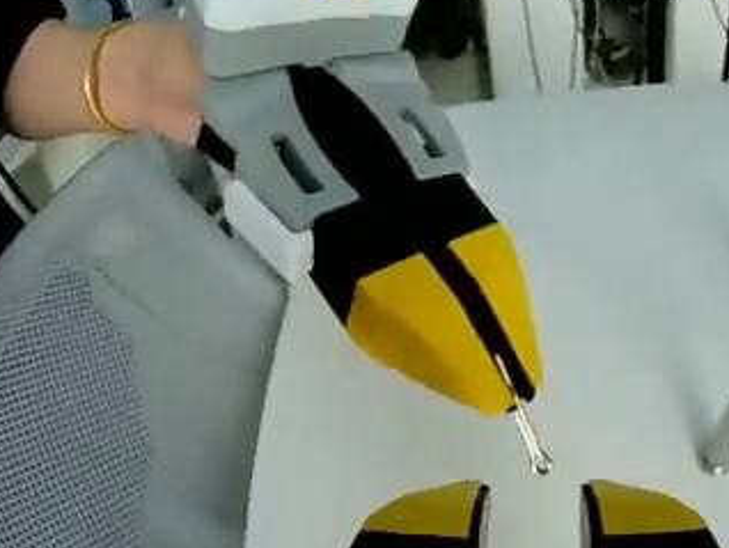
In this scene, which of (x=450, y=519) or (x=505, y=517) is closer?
(x=450, y=519)

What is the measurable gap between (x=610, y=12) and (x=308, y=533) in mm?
2602

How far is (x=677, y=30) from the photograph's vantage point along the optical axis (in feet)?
4.96

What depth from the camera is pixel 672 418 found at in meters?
0.20

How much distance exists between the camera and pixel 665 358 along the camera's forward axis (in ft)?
0.73

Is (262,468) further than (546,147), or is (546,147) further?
(546,147)

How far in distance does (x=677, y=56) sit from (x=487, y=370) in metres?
2.15

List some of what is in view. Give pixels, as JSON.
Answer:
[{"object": "grey mesh chair", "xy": [65, 466]}]

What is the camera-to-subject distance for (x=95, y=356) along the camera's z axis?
0.26 m

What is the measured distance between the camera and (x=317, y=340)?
31.6cm

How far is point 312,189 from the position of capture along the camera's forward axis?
0.13 meters

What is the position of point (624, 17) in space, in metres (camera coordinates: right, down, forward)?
(1.248, -1.353, 1.980)

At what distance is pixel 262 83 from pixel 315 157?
0.04 m

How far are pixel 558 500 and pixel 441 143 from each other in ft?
0.54

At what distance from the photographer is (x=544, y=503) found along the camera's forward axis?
0.19m

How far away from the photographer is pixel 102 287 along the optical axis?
27.4 centimetres

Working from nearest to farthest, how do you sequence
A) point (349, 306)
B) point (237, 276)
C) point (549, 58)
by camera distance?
1. point (349, 306)
2. point (237, 276)
3. point (549, 58)

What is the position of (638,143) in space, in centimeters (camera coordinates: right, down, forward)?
(24.5, -12.3, 38.1)
